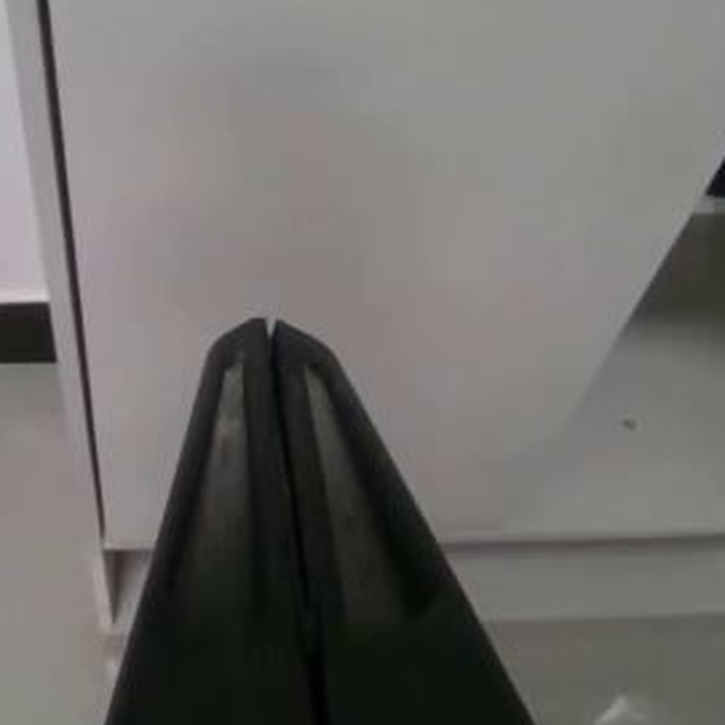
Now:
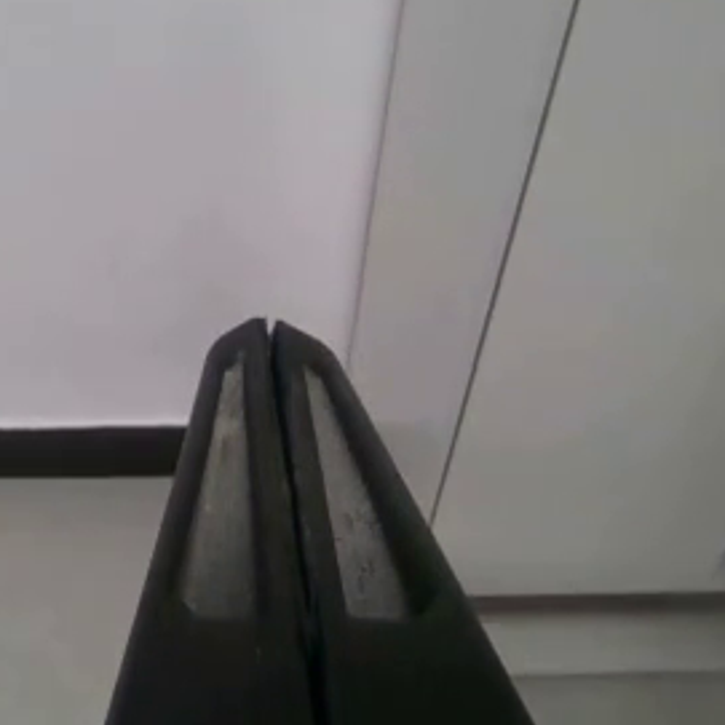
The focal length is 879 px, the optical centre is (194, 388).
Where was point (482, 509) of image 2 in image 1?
[149, 439]
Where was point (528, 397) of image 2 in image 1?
[152, 286]
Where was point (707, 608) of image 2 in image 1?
[537, 541]
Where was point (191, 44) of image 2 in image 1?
out of view
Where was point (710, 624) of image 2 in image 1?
[539, 560]
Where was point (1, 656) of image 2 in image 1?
out of view
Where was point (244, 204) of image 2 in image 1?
out of view
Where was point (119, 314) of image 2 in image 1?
out of view
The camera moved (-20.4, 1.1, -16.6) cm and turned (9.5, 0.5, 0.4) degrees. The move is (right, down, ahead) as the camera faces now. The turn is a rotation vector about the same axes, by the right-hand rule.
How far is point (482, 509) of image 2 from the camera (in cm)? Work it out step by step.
In image 1: (149, 439)
Lens distortion: small
Without the rotation = (149, 439) rotated by (-9.5, -0.5, -0.4) degrees = (141, 588)
Disparity in x = 141 - 482 = -341 px
Pixels from centre = 141 - 194 = -53 px
Depth = (focal length · move right - pixels from centre · move ahead) / disparity = (879 · (-20.4) - (-53) · (-16.6)) / (-341) = (-17931.6 - 879.8) / (-341) = -18811.4 / (-341) = 55.2 cm
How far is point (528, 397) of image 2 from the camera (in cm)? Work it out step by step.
In image 1: (152, 286)
Lens distortion: small
Without the rotation = (152, 286) rotated by (-9.5, -0.5, -0.4) degrees = (144, 433)
Disparity in x = 144 - 528 = -384 px
Pixels from centre = 144 - 194 = -50 px
Depth = (focal length · move right - pixels from centre · move ahead) / disparity = (879 · (-20.4) - (-50) · (-16.6)) / (-384) = (-17931.6 - 830) / (-384) = -18761.6 / (-384) = 48.9 cm
